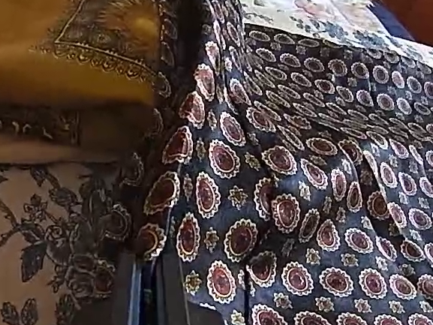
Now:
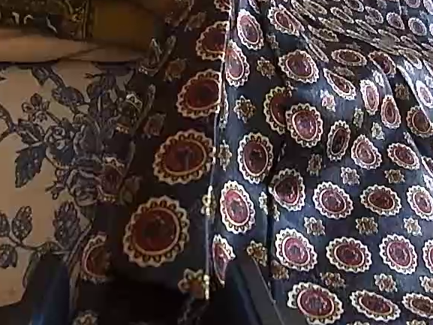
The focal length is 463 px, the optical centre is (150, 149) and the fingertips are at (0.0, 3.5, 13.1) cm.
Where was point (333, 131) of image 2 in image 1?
[306, 218]
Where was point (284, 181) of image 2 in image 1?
[260, 261]
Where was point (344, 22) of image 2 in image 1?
[316, 106]
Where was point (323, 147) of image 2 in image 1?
[297, 232]
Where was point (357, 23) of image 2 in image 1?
[328, 106]
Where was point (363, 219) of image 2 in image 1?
[321, 298]
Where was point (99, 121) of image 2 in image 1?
[91, 220]
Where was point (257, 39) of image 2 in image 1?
[240, 137]
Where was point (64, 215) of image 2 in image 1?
[64, 306]
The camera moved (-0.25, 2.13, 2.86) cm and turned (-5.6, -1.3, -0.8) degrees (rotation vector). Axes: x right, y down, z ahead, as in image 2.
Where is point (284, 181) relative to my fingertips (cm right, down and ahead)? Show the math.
Match in image 1: (260, 261)
Lens distortion: too large to triangulate
Depth by eye ≈ 14.9 cm
Right of the camera = (x − centre x) × depth ÷ focal length = (284 − 150) × 14.9 ÷ 463 = 4.3 cm
Down from the camera = (y − centre y) × depth ÷ focal length = (181 − 149) × 14.9 ÷ 463 = 1.0 cm
From the fingertips = (right, down, depth) − fingertips = (4.3, 1.0, 14.9) − (0.0, 3.5, 13.1) = (4.3, -2.5, 1.8) cm
If I closed now, would that point be between the fingertips? no
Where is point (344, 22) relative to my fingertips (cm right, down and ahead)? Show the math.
Match in image 1: (316, 106)
Lens distortion: too large to triangulate
Depth by eye ≈ 24.1 cm
Right of the camera ≈ 11.1 cm
Down from the camera ≈ -7.3 cm
From the fingertips = (right, down, depth) − fingertips = (11.1, -7.3, 24.1) − (0.0, 3.5, 13.1) = (11.1, -10.8, 11.0) cm
If I closed now, would that point be between the fingertips? no
